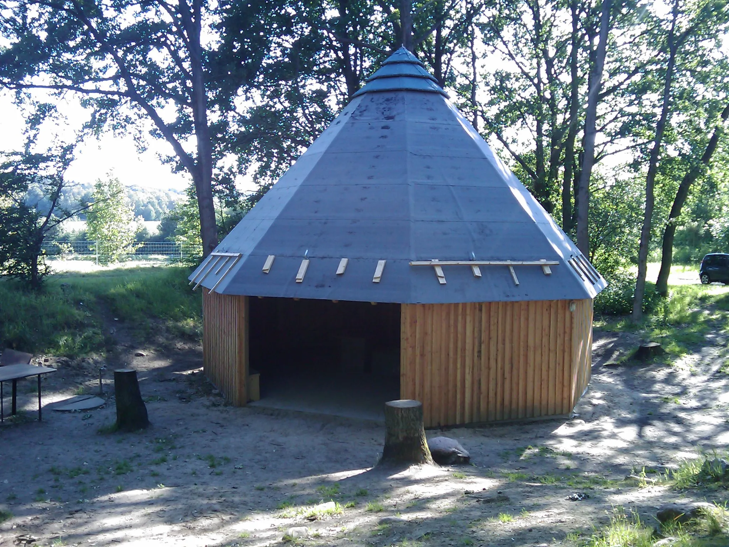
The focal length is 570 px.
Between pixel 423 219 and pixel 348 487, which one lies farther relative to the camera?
pixel 423 219

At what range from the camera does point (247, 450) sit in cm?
918

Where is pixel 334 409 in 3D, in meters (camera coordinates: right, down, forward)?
(-0.60, 2.70, 11.29)

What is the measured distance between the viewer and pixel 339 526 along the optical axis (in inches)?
222

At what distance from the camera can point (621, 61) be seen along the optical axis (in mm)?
23078

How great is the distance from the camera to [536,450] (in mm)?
9227

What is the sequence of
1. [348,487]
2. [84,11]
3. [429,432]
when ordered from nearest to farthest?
[348,487]
[429,432]
[84,11]

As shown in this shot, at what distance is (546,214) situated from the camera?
12.9 m

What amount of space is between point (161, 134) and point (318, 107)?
20.9 ft

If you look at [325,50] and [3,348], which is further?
[325,50]

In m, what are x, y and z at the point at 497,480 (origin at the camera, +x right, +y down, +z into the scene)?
(1.73, 2.69, 7.38)

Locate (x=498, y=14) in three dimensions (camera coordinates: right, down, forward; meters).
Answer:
(5.71, -11.01, 24.08)

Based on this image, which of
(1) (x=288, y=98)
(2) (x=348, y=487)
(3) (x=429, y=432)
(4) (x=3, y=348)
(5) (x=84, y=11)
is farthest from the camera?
(1) (x=288, y=98)

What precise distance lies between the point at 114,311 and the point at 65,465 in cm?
1046

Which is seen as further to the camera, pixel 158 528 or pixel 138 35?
pixel 138 35

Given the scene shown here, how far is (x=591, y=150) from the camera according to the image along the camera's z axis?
18.2 metres

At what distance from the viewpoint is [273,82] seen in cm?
2264

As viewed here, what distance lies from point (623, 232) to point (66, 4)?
23563 millimetres

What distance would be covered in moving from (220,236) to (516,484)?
2423 centimetres

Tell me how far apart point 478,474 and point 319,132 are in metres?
18.5

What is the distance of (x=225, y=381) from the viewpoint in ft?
40.6

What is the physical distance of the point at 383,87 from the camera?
14.1 meters

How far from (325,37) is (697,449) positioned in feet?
64.8
